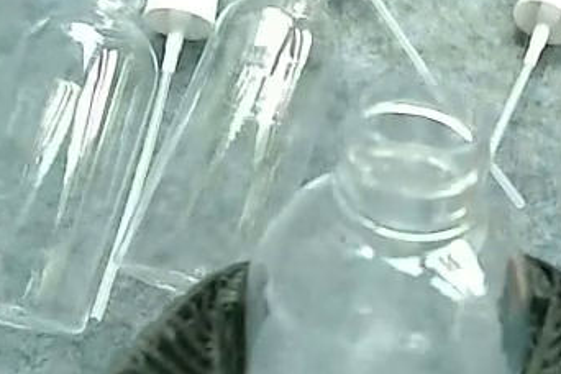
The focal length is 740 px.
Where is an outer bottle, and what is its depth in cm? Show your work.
Pixel: (41, 187)
Edge pixels: (0, 321), (91, 9)
Span in the image = sqrt((91 - 0)**2 + (321 - 9)**2) = 325 px
True span ~ 9.7 cm
Depth = focal length * true span / span in the image = 740 * 9.7 / 325 = 22.1 cm
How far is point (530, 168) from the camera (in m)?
0.244
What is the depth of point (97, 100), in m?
0.240
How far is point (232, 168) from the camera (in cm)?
23.9
